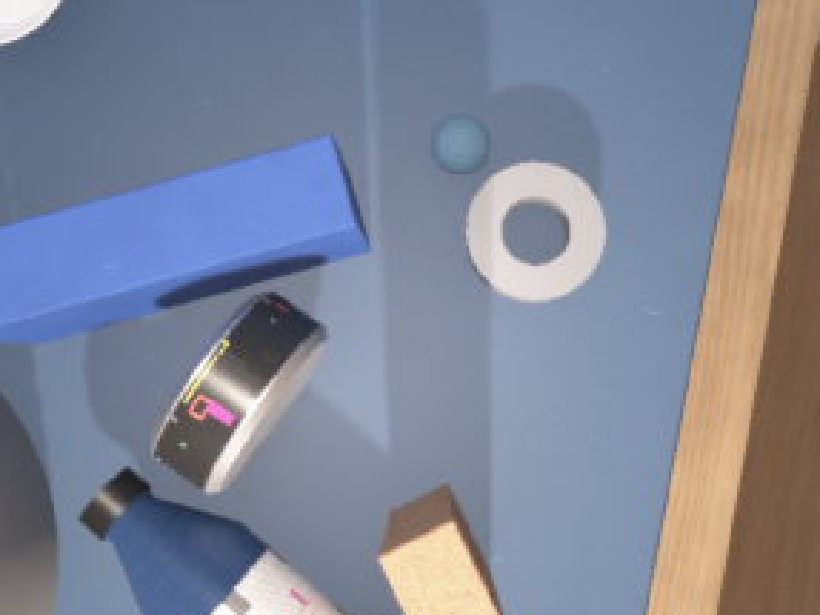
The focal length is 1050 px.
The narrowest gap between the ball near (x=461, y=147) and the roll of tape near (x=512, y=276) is 0.008m.
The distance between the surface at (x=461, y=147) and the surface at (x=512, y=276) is 0.063m.
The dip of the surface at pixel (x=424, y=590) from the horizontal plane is 0°.
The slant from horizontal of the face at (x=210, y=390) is 2°.
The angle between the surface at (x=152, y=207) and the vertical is 90°.
